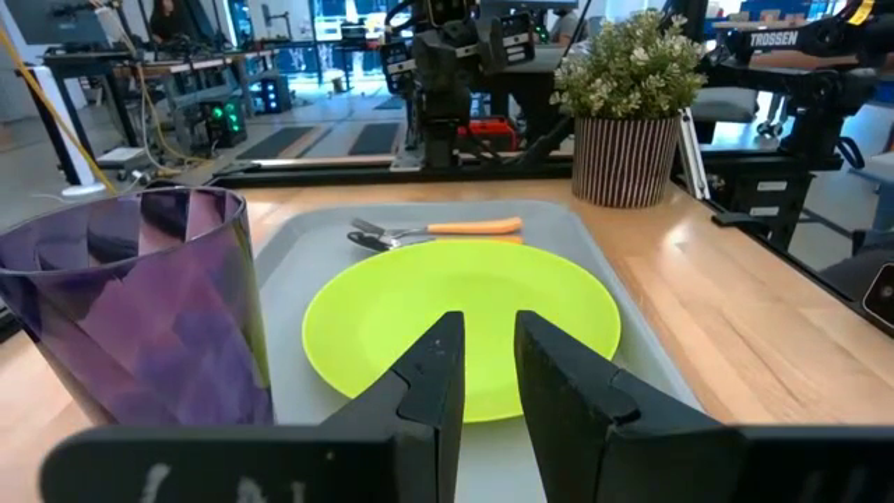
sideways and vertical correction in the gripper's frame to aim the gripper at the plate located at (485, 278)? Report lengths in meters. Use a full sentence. In gripper coordinates, pointing the fingers straight at the plate located at (485, 278) calls for a shift of 0.021 m right and 0.105 m down.
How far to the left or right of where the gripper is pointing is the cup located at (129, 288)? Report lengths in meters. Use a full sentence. In the left-right direction, the cup located at (129, 288) is displaced from the claw by 0.117 m left.
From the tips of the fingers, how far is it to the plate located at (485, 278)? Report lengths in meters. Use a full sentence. The straight-line distance between the gripper tips and the plate located at (485, 278) is 0.305 m.
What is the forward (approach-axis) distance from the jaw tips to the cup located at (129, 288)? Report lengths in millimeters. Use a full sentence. Looking down the gripper's axis, the fingertips are behind the cup located at (129, 288) by 39 mm.
